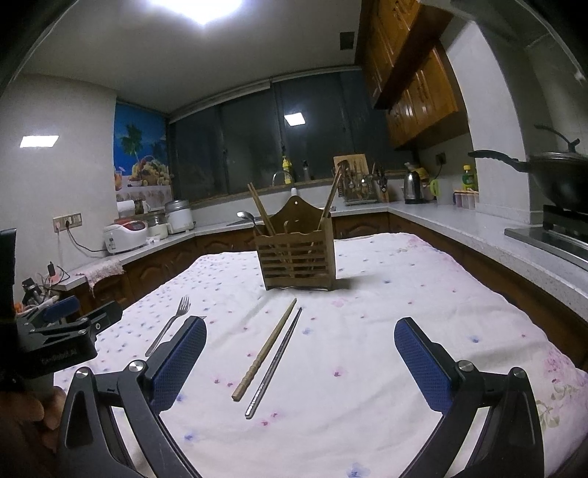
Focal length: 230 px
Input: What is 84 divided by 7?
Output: 84 divided by 7 is 12.
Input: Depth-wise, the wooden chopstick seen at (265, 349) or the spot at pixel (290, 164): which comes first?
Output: wooden chopstick seen at (265, 349)
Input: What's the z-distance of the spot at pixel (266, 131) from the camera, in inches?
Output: 81.6
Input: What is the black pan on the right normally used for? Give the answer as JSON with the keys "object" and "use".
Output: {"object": "black pan", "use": "cooking food"}
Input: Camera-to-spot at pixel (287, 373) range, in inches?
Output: 8.9
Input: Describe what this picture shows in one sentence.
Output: A gripper with two dark blue pads reaches over a kitchen table with a floral cover, where a fork, two thin sticks and a brown slatted basket are laid out.
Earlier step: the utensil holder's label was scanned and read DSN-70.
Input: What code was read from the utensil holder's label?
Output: The label read DSN-70.
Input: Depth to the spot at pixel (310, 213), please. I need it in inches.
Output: 18.6
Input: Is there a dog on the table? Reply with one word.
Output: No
